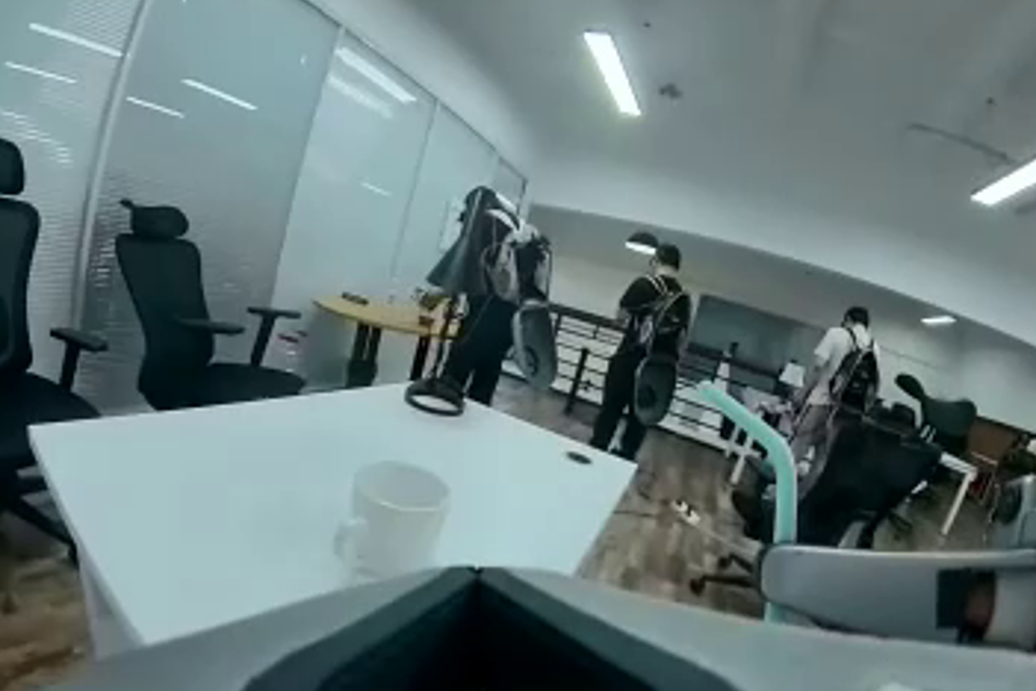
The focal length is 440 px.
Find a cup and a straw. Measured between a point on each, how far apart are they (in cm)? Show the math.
Cup: at (399, 512), depth ≈ 38.0 cm
Straw: at (783, 476), depth ≈ 16.2 cm
Difference in the image plane ≈ 21.4 cm
Depth difference = 38.0 - 16.2 = 21.8 cm
Distance = √(difference in the image plane² + depth difference²) = √(21.4² + 21.8²) = 30.5 cm
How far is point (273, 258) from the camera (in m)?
2.37
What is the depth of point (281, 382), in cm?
174.9
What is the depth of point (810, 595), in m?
0.12
